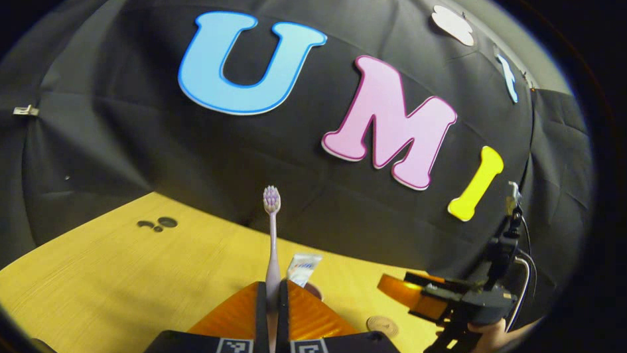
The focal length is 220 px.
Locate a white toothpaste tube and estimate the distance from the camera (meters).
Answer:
[304,269], 0.283 meters

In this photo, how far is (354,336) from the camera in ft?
0.20

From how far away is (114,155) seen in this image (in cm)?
39.0

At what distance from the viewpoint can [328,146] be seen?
496 mm

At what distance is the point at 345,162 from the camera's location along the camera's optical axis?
51.7cm

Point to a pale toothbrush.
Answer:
(272, 238)

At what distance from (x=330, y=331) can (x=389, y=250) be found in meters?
0.66

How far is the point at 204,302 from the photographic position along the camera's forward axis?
250 millimetres

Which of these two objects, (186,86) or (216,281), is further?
(186,86)

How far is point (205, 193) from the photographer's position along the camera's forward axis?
1.678 ft

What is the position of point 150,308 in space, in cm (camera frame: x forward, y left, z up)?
(17.6, 22.0, -21.3)

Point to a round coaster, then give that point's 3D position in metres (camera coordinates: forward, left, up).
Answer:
(382, 326), at (0.337, -0.172, -0.358)

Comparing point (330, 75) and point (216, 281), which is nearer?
point (216, 281)

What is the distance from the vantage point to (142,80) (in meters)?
0.36

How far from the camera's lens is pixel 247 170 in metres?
0.50

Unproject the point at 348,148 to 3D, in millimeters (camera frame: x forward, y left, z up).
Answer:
(502, -84, 75)

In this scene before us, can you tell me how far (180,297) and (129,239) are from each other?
185 millimetres

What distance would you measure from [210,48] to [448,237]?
990 millimetres

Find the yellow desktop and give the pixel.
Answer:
[117, 285]

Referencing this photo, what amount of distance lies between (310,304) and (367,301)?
443mm
